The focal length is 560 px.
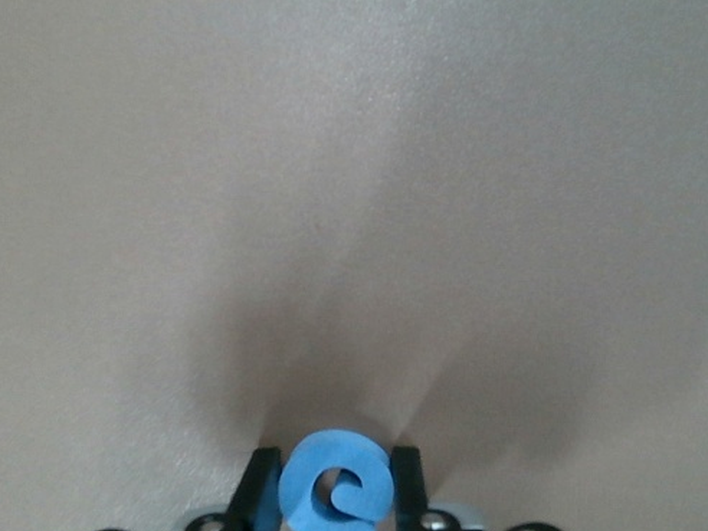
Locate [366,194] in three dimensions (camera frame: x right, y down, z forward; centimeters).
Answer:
(0.3, -1.9, 14.8)

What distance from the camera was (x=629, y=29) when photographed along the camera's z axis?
0.140m

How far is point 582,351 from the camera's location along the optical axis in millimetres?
149

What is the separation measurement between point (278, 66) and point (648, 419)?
0.454 ft

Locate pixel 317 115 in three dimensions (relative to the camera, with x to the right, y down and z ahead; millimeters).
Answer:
(-10, -39, 146)

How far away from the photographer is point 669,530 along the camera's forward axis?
6.03 inches

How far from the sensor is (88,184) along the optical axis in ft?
0.497

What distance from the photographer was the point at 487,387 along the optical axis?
15.2 centimetres

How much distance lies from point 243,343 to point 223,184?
43 millimetres

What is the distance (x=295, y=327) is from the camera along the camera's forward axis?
15.2cm

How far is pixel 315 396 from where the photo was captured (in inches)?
6.07

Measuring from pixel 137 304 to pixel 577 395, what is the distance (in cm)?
12.4

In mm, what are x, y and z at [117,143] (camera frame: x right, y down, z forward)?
(-63, -32, 150)

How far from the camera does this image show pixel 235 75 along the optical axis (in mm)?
146

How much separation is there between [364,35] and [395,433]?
0.107m

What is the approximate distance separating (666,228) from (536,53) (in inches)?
2.26

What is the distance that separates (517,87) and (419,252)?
0.050m

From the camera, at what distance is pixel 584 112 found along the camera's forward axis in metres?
0.143
